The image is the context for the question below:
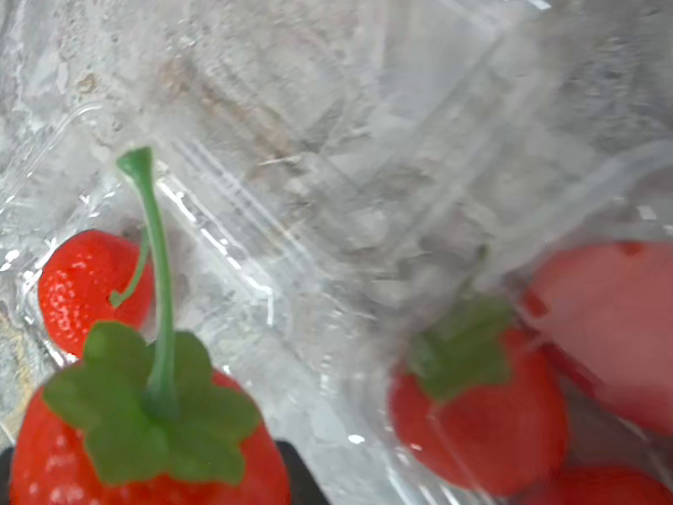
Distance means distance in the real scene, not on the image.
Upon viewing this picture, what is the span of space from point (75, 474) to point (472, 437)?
0.353 feet

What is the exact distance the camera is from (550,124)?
0.188 meters

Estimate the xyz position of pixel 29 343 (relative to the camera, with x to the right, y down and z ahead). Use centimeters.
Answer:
(-11.6, 3.5, 20.0)

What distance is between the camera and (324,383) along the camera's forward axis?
193 mm

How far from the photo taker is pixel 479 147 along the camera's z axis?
18.9 cm

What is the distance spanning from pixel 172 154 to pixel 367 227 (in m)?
0.070

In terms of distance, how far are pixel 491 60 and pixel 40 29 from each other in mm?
166

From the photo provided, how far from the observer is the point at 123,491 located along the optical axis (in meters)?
0.067

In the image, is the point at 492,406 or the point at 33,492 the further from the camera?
the point at 492,406

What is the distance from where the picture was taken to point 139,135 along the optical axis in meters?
0.197

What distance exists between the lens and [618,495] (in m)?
0.166

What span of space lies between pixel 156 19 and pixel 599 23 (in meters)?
0.139

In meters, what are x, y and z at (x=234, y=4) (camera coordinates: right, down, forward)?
(-0.035, -0.083, 0.194)

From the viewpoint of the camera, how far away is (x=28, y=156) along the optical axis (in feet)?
0.657

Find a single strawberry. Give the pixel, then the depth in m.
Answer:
[87,284], 0.166 m

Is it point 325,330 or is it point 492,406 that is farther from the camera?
point 325,330

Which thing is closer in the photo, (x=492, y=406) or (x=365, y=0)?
(x=492, y=406)

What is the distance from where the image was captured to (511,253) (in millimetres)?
189
